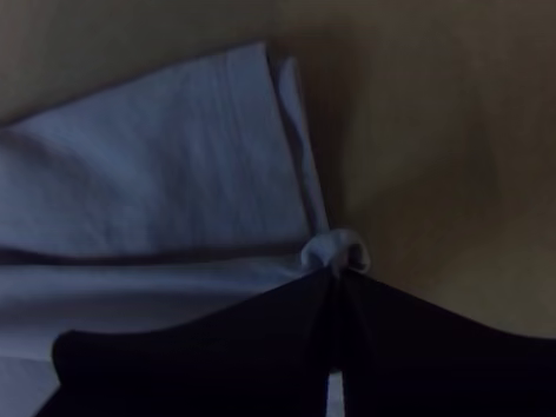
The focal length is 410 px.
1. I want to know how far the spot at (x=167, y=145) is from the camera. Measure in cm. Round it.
Close to 12 centimetres.
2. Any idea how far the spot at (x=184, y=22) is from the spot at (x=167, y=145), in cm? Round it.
They're about 6 centimetres apart.
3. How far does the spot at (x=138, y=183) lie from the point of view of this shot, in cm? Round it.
About 13 centimetres.
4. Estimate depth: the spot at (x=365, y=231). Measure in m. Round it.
About 0.13 metres.
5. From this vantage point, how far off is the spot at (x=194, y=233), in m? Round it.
Looks like 0.12 metres.
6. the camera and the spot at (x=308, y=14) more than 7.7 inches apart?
No.
